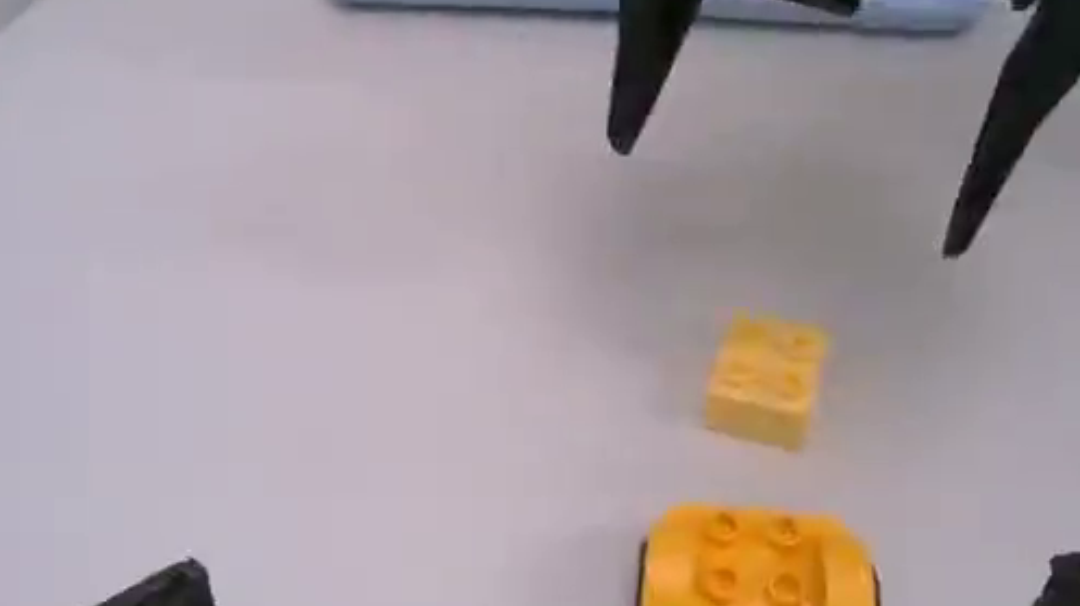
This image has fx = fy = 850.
Quick one: is the paler yellow four-stud brick located at [763, 387] under 5.6 centimetres wide? -> Yes
Estimate the camera's range to the paler yellow four-stud brick located at [763, 387]. No need to be exact. -> The scene depth at the paler yellow four-stud brick located at [763, 387] is 26 centimetres.
